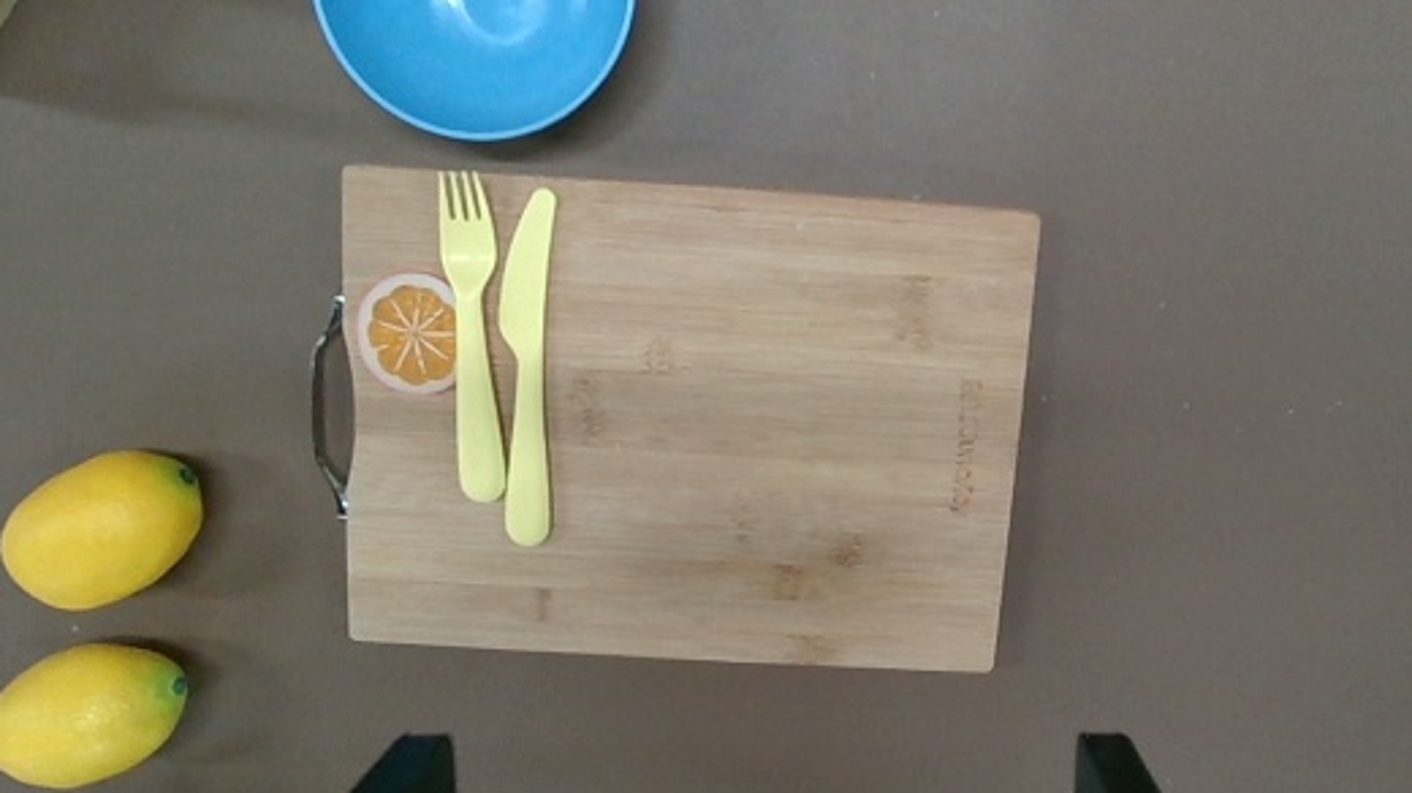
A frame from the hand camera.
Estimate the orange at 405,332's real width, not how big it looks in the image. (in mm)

45 mm.

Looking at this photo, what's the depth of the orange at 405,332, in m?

0.496 m.

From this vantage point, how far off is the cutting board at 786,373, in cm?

51.1 cm.

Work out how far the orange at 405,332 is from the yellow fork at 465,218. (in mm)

62 mm.

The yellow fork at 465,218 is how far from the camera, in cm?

48.7 cm.

